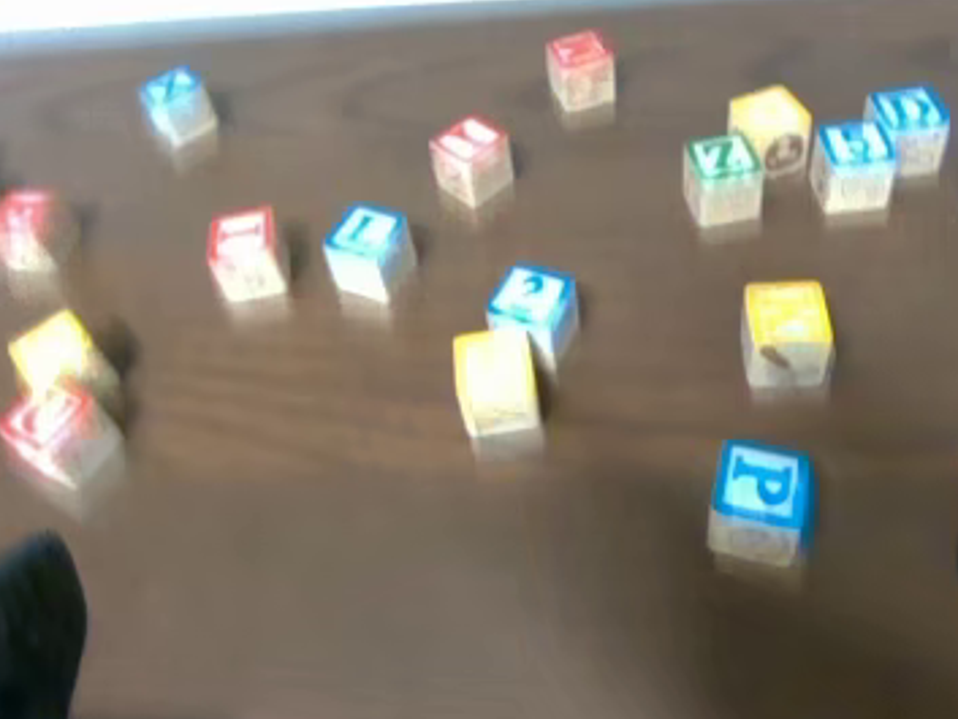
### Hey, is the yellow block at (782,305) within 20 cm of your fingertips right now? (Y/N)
N

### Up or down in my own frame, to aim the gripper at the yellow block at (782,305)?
down

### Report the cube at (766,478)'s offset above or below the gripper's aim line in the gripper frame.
down: 11.9 cm

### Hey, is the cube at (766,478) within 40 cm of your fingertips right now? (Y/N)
Y

